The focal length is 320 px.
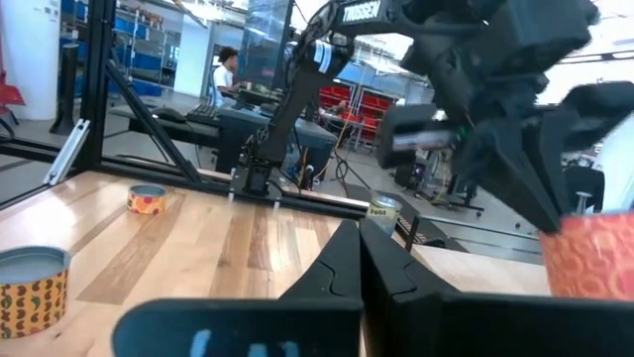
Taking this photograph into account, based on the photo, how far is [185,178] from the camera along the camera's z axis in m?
0.742

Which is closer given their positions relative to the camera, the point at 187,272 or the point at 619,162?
the point at 187,272

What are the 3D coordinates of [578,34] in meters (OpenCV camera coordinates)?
(0.160, -0.092, 0.198)

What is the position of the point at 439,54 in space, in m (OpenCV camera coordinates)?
(0.101, -0.109, 0.272)

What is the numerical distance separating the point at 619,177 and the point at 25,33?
6593 millimetres

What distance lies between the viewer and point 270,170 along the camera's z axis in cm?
76.9

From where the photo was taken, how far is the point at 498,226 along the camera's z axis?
4.160m

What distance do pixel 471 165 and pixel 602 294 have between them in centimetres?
10.7

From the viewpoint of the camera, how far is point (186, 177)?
0.736 m

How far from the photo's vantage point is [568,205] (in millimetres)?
204

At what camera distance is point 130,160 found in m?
0.768

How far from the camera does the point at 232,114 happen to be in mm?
1155

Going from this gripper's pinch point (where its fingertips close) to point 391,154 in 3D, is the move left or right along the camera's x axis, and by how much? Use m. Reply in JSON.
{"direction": "right", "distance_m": 0.044}

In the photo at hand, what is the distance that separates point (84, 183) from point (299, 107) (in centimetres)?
44.6

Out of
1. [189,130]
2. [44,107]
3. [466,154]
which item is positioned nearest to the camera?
[466,154]

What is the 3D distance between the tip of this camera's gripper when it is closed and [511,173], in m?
0.161

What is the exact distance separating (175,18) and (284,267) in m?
4.545

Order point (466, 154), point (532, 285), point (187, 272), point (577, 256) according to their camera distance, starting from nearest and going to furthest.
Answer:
point (577, 256)
point (466, 154)
point (532, 285)
point (187, 272)

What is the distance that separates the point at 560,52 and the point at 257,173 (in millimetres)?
630

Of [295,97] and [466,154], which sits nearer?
[466,154]

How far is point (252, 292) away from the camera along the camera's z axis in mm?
434

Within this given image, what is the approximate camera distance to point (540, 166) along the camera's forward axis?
0.214 meters

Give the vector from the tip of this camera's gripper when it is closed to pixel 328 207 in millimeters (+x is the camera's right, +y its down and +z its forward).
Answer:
(10, 46, 698)

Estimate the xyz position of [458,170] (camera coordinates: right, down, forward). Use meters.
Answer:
(0.106, -0.009, 0.246)

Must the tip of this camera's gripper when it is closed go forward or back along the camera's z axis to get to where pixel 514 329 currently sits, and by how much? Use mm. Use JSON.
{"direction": "back", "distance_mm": 74}

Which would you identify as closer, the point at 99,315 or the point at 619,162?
the point at 99,315

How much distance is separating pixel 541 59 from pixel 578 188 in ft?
14.146
